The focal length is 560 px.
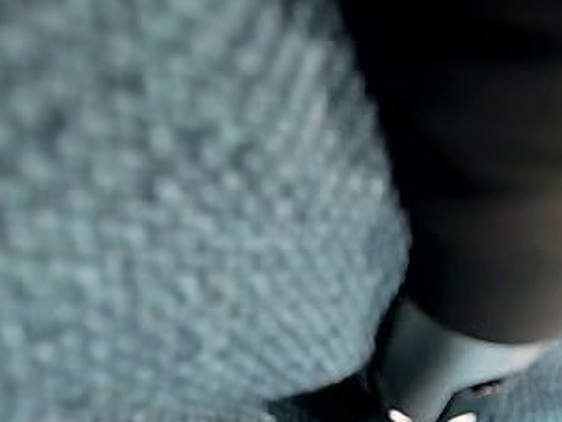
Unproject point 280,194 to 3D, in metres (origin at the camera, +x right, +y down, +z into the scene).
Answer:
(0.000, -0.002, 0.061)

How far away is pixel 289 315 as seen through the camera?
66mm

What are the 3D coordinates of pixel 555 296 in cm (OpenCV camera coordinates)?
(3.6, 1.1, 7.2)

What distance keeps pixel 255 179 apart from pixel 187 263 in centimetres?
1.1

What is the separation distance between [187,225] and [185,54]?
0.63 inches

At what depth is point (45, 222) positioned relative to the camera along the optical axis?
0.052 metres

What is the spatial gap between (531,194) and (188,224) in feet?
0.123

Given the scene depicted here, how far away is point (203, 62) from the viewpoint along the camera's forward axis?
5.5cm

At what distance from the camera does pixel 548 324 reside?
0.074 m

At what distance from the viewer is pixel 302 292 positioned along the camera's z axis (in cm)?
6.6

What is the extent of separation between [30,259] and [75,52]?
1.9 cm

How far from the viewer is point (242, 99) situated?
57 mm

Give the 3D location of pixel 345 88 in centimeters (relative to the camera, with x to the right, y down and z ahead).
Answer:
(0.7, -1.4, 6.6)

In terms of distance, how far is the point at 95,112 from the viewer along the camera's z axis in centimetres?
5.3

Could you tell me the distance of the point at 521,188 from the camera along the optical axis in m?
0.063

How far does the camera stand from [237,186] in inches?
2.30

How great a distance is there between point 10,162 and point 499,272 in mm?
56
